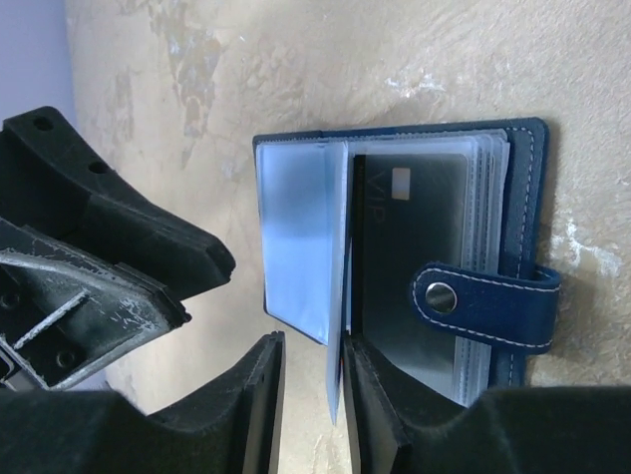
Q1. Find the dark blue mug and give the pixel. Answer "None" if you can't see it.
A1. None

